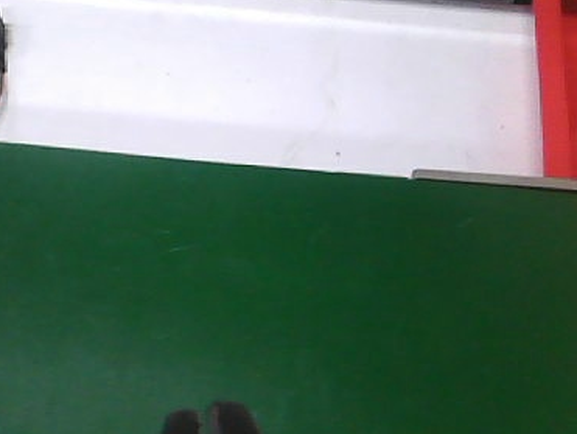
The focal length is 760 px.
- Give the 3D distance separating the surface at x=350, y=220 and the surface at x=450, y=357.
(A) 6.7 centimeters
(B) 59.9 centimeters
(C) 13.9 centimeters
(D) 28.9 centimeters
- A
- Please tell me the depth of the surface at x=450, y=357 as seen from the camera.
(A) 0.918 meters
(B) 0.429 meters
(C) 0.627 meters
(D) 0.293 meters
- D
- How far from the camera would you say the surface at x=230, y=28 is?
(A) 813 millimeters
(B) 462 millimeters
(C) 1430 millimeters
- B
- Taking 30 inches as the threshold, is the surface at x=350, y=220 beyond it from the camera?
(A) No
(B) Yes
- A
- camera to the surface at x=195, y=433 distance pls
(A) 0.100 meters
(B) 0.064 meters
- A
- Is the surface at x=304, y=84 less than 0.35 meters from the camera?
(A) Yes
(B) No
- B
